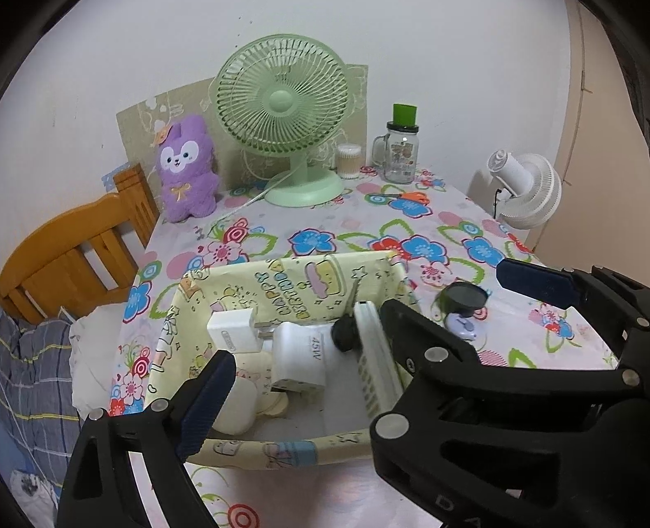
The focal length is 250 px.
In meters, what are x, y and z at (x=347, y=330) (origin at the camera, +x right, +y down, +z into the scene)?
(0.021, 0.063, 0.233)

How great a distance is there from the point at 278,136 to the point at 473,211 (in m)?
0.408

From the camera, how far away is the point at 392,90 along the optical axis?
524 mm

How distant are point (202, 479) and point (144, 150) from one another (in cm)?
62.2

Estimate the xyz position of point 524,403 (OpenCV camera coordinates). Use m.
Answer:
(0.046, 0.031, 0.038)

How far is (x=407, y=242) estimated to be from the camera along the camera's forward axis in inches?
15.05

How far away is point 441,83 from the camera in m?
0.525

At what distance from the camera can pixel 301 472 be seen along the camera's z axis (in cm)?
15.9

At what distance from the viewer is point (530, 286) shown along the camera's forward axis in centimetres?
10.6

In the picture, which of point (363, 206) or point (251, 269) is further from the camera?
point (363, 206)

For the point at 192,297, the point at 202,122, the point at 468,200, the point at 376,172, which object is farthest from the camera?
the point at 376,172

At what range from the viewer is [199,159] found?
43.2cm

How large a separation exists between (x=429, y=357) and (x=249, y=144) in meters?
0.411

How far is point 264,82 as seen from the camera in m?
0.289

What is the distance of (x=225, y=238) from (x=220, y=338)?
236 millimetres

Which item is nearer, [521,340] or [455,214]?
[521,340]

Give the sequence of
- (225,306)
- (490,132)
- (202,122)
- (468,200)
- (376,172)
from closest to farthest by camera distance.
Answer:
(225,306) → (202,122) → (468,200) → (376,172) → (490,132)

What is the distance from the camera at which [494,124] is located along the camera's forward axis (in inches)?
25.24

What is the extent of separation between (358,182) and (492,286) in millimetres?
365

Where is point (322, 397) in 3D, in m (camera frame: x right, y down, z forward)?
(-0.003, 0.120, 0.206)

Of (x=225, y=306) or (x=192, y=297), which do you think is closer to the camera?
(x=192, y=297)

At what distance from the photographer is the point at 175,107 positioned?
1.322ft

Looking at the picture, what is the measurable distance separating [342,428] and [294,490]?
0.238ft
